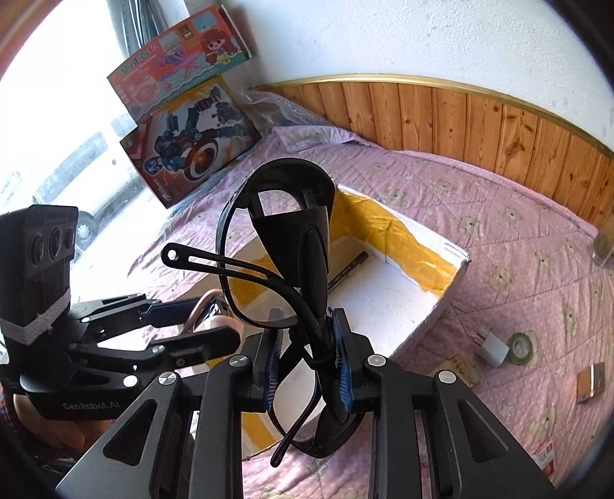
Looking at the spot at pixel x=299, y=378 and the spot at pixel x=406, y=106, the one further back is the spot at pixel x=406, y=106.
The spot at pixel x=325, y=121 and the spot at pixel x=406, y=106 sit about 29.6 cm from each other.
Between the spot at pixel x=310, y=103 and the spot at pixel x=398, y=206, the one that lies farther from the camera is the spot at pixel x=310, y=103.
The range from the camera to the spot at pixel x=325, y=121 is 70.6 cm.
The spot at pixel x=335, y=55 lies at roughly 50.0 cm from the camera.
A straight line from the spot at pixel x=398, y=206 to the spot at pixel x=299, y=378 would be 38.1 cm long.
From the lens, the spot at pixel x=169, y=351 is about 9.9 cm away.
